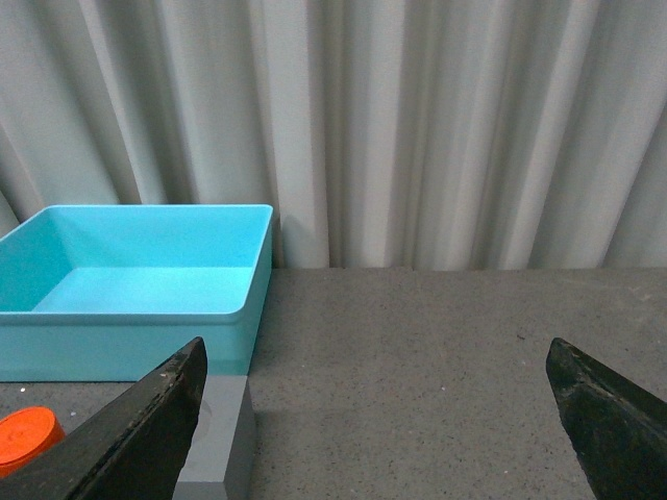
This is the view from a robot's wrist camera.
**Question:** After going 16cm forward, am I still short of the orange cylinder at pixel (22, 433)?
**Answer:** nope

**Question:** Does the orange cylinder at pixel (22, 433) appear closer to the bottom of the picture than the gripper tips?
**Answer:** yep

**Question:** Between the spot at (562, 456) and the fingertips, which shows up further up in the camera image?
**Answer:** the fingertips

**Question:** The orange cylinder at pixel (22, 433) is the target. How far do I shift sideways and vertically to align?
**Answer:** 22.9cm to the left, then 18.6cm down

